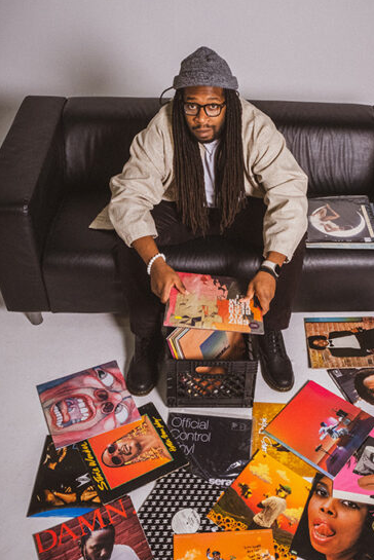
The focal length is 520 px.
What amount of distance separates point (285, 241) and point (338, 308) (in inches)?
19.2

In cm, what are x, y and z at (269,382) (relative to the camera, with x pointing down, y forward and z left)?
(36, 177, -29)

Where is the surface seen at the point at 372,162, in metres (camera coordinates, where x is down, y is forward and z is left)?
(-0.47, 2.07, -0.75)

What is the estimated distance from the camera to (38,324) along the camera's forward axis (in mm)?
2021

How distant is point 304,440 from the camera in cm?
159

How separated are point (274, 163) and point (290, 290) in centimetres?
41

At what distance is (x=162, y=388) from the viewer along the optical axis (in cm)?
178

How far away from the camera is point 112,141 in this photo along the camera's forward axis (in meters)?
2.05

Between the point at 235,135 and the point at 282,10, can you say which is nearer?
the point at 235,135

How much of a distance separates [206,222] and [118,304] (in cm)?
45

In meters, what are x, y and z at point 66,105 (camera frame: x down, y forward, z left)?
(-0.68, 2.10, 0.47)

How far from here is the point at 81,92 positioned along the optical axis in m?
2.34

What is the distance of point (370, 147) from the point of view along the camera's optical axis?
6.71 ft

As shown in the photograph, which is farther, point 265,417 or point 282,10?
point 282,10

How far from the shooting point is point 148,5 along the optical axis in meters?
2.10

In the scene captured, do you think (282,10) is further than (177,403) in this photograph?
Yes

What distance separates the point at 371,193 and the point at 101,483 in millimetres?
1520

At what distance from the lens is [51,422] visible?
5.48 ft

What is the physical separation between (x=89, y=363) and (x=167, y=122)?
0.87 meters

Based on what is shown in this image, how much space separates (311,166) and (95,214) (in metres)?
0.88

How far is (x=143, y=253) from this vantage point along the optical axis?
1.64 metres
